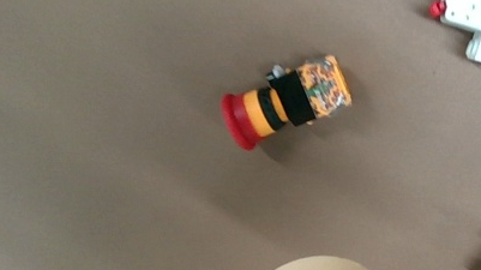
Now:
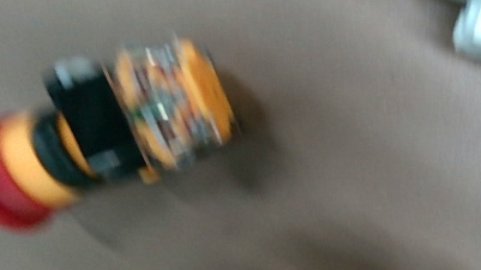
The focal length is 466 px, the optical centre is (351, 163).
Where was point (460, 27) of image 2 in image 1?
[469, 50]
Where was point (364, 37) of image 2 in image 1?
[419, 50]
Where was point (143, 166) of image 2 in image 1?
[313, 119]
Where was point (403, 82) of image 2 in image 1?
[439, 74]
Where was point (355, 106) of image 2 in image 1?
[414, 86]
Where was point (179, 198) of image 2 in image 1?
[317, 134]
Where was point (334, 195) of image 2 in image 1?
[401, 133]
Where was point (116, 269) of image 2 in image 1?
[281, 173]
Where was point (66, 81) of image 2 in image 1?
[277, 75]
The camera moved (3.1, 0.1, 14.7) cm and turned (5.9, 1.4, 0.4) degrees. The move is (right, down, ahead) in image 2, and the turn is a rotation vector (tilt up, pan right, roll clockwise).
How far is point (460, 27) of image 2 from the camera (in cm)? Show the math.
Same point in image 1: (469, 50)
Lens distortion: small
Without the rotation = (469, 50) rotated by (-5.9, -1.4, -0.4) degrees = (454, 99)
Shift in y = 99 - 27 = 72 px
Pixels from centre = 99 - 163 = -64 px
Depth = (focal length * move down - pixels from centre * move ahead) / shift = (466 * 0.1 - (-64) * 14.7) / 72 = (46.6 - (-940.8)) / 72 = 987.4 / 72 = 13.7 cm
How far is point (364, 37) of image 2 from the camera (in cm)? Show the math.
Same point in image 1: (419, 50)
Lens distortion: small
Without the rotation = (419, 50) rotated by (-5.9, -1.4, -0.4) degrees = (406, 100)
Shift in y = 100 - 37 = 63 px
Pixels from centre = 100 - 163 = -63 px
Depth = (focal length * move down - pixels from centre * move ahead) / shift = (466 * 0.1 - (-63) * 14.7) / 63 = (46.6 - (-926.1)) / 63 = 972.7 / 63 = 15.4 cm
